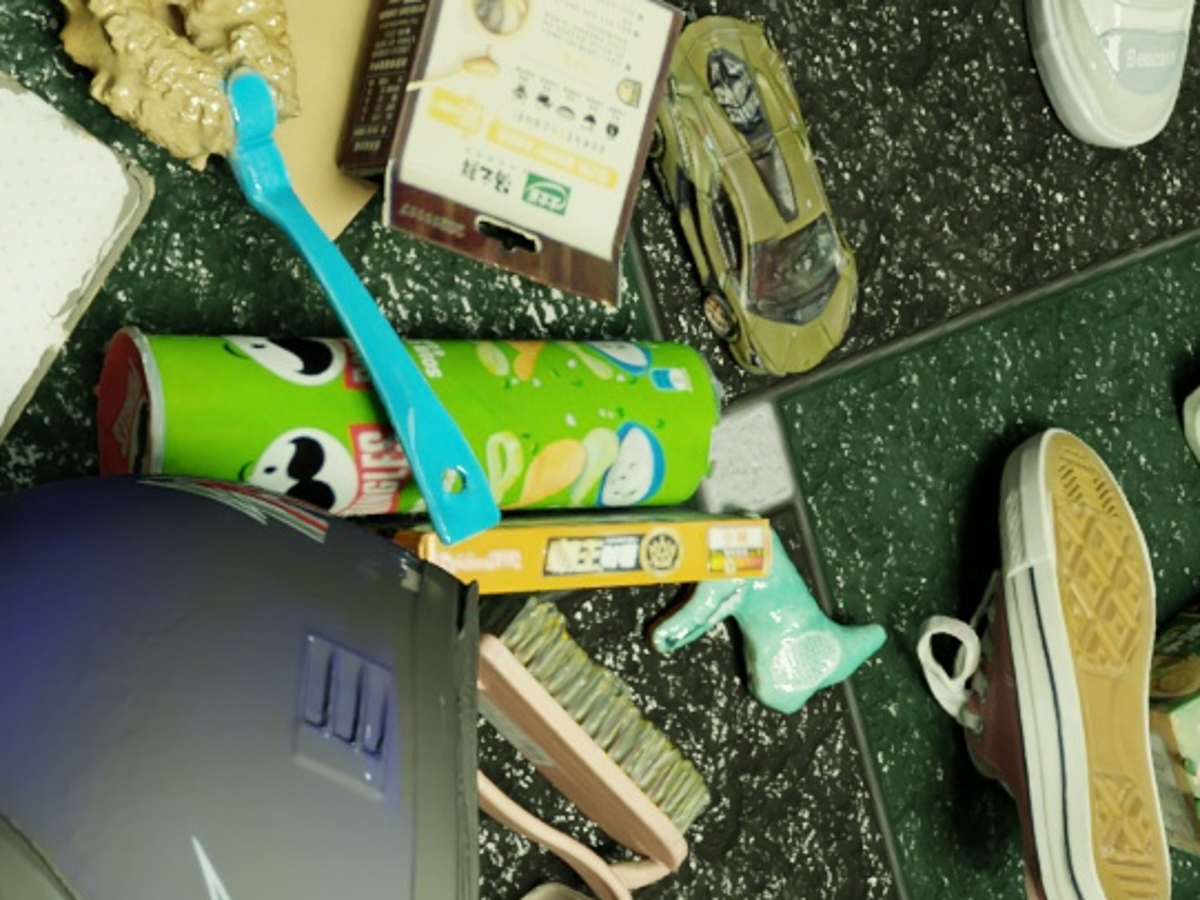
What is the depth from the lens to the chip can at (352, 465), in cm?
78.0
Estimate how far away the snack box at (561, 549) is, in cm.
80.8
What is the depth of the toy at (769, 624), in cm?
88.4
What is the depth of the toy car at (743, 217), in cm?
86.4
